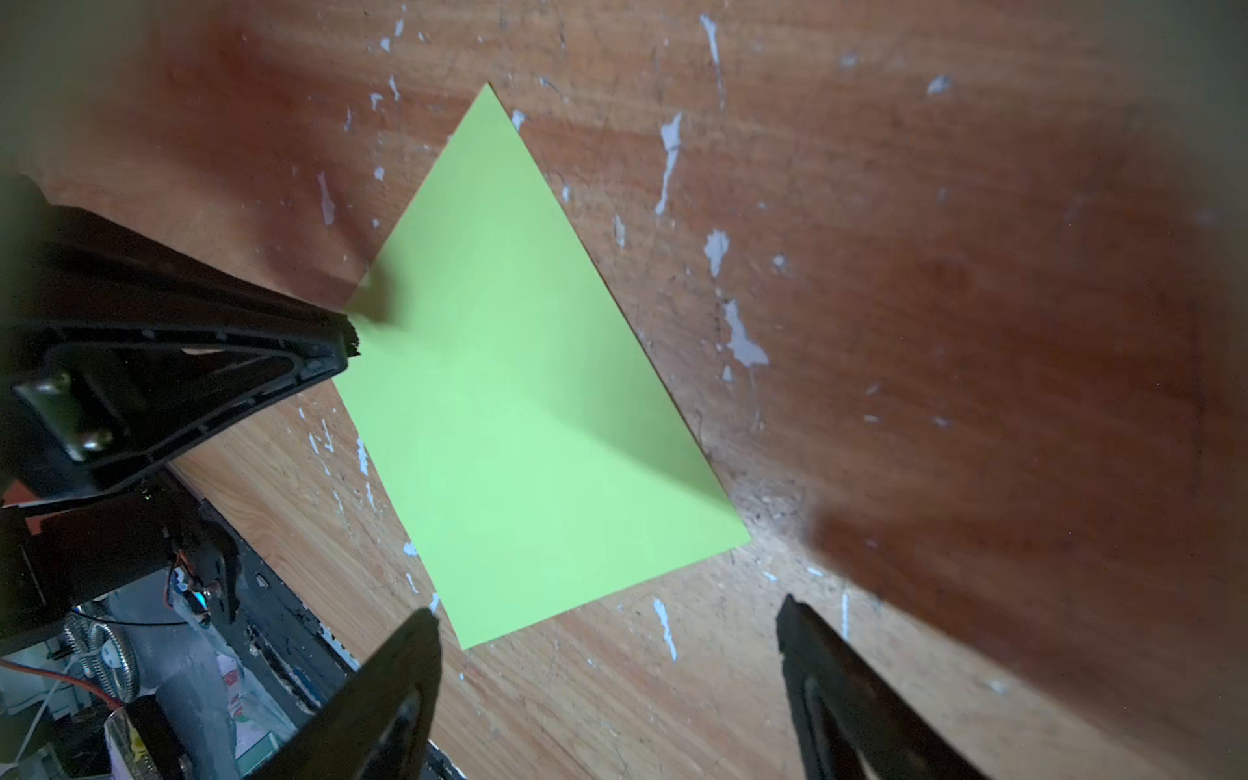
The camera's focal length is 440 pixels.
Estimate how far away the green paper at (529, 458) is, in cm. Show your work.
Actual size ≈ 14.5 cm
Edges: (396, 226), (607, 594)
Size in pixels = √((607 − 396)² + (594 − 226)²) = 424 px
Depth = focal length × actual size / size in pixels = 440 × 14.5 / 424 = 15.0 cm
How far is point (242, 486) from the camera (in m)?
0.282
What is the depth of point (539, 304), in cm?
13.8
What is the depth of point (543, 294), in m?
0.137
